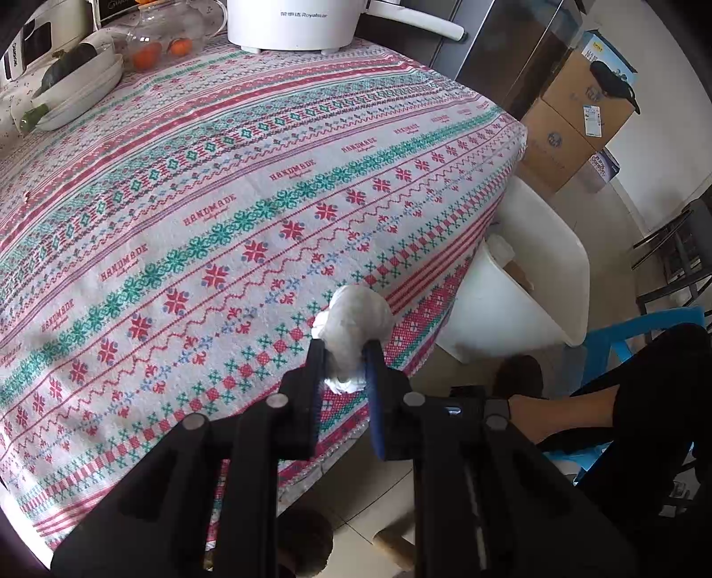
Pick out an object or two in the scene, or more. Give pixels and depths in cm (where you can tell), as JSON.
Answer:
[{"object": "white trash bin", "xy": [537, 290], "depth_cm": 43.8}, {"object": "white cooker", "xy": [289, 22]}, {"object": "patterned tablecloth", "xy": [223, 200], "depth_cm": 17.2}, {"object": "blue chair", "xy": [645, 329]}, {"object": "crumpled white paper wad", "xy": [358, 315], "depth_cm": 12.3}]

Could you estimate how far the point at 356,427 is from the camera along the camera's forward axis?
5.96 inches

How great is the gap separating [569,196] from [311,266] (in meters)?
1.421

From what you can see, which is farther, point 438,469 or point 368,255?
point 368,255

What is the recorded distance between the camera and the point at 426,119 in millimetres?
274

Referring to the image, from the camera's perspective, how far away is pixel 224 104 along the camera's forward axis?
0.224 meters

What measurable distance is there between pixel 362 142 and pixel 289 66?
19.3 centimetres

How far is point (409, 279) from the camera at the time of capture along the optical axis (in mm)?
176

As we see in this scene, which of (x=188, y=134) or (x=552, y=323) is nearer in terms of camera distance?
(x=188, y=134)

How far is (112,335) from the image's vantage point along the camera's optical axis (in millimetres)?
116

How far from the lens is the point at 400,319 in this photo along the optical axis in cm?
16.6

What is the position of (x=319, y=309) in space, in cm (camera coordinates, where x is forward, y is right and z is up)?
(15.3, -1.4, -1.6)

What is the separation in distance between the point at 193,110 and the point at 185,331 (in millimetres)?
232

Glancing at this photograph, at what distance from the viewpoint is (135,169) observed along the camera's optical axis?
0.556 feet

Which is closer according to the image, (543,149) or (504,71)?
(504,71)

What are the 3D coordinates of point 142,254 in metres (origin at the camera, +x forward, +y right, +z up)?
(0.142, -0.130, 0.016)

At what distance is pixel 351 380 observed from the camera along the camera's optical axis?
119 mm

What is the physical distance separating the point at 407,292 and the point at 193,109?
0.903 ft
